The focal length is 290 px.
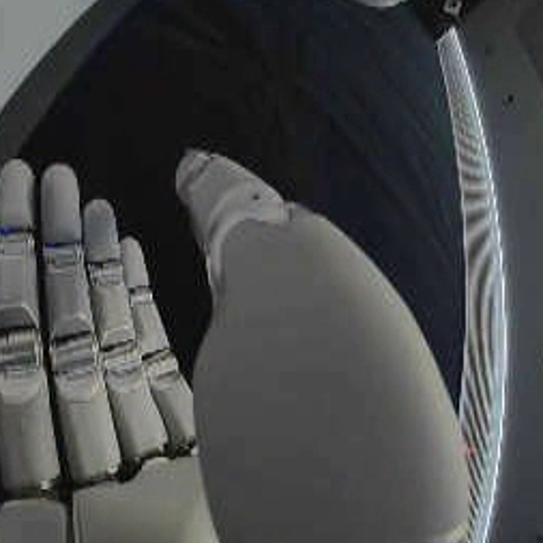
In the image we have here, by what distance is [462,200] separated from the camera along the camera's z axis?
1518 mm

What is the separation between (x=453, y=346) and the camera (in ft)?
3.724

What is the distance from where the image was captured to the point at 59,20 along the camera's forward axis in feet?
0.531

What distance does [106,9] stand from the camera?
0.767 ft

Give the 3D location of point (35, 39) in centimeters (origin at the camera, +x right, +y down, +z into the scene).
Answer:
(-17.2, -14.8, 14.5)

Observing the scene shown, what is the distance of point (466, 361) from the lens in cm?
118.3

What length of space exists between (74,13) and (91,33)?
0.063 m

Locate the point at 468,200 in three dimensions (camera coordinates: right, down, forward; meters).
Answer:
(1.160, -0.330, 1.490)

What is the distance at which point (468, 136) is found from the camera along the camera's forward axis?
1.664 m

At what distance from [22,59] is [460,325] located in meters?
1.525

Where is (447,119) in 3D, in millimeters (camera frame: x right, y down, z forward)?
(1232, -827, 1732)

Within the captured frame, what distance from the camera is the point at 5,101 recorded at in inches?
5.70

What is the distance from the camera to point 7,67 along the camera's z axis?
0.129 metres

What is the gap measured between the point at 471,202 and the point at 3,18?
1917mm

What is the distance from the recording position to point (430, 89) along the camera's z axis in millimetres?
1687
